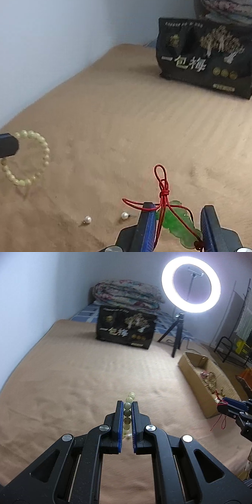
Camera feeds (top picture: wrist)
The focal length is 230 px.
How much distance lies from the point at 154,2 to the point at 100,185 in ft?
2.676

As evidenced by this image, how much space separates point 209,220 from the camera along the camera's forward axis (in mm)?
93

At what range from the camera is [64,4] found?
21.80 inches

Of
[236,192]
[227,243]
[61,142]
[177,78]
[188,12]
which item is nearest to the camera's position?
[227,243]

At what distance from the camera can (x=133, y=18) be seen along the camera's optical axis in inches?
30.85

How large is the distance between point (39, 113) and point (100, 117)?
170mm

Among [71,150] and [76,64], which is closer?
[71,150]

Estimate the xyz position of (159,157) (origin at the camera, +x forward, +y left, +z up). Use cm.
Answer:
(32.1, -4.8, -4.6)

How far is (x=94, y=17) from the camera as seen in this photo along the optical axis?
0.651 m

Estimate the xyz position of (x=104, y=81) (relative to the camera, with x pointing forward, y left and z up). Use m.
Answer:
(0.573, 0.057, 0.114)

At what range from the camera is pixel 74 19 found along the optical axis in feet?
1.967

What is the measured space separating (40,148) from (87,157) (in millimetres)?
109

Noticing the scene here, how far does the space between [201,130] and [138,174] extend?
13.0cm

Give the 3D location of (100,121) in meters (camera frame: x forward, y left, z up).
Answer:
(0.427, 0.049, 0.008)

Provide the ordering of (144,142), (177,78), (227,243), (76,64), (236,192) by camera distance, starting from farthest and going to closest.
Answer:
(76,64) > (177,78) > (144,142) > (236,192) > (227,243)

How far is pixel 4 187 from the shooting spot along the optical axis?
340 millimetres

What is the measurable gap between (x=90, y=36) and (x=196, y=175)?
558mm

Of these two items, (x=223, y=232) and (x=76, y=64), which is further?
(x=76, y=64)

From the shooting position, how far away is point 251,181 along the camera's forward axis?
0.822 feet

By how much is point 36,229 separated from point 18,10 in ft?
1.586

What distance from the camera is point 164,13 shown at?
920 millimetres

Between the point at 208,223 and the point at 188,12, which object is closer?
the point at 208,223

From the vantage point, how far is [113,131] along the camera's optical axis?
395 mm
